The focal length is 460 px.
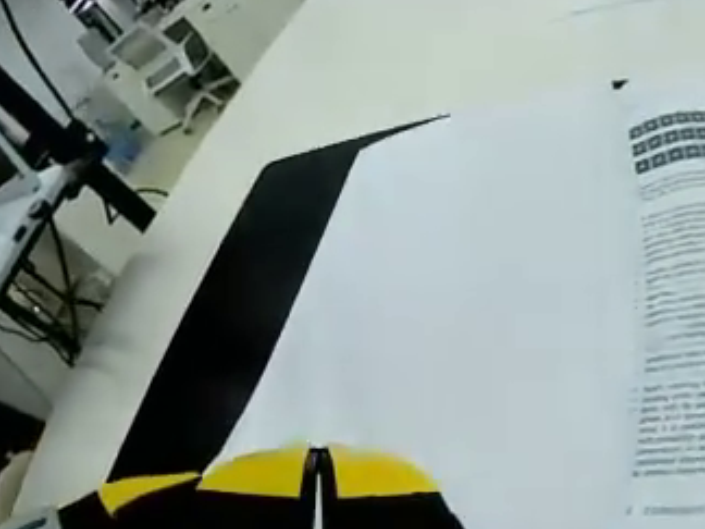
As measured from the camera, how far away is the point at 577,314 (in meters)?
0.164

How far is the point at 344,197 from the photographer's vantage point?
30.3 centimetres

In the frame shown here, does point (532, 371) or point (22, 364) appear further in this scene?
point (22, 364)

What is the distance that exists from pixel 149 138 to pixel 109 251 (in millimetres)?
2122

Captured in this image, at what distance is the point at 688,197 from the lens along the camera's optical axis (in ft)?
0.517

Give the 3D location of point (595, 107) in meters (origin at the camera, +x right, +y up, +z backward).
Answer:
(0.136, 0.085, -0.219)

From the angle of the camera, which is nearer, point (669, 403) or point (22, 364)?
point (669, 403)

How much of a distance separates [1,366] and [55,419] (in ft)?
3.905

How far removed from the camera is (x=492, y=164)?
0.792 feet

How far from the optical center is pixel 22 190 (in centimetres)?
32.1

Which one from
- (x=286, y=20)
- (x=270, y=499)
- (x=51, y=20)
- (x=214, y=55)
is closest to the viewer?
(x=270, y=499)

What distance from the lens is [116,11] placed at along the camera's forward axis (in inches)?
170.93

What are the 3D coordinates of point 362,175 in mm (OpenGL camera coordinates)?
(7, 60, -308)

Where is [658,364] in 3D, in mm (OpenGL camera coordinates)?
(108, -35, -133)

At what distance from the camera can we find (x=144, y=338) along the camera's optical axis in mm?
340

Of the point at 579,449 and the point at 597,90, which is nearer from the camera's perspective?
the point at 579,449

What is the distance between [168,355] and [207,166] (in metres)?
0.254

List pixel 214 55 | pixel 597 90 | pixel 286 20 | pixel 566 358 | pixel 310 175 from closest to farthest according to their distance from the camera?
pixel 566 358, pixel 597 90, pixel 310 175, pixel 286 20, pixel 214 55

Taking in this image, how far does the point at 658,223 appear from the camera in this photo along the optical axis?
162 mm

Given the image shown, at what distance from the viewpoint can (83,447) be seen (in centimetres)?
30.0

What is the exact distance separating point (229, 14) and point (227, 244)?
2.466 meters

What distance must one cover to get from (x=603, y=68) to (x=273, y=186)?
268 mm

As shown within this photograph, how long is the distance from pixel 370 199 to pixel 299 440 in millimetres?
153
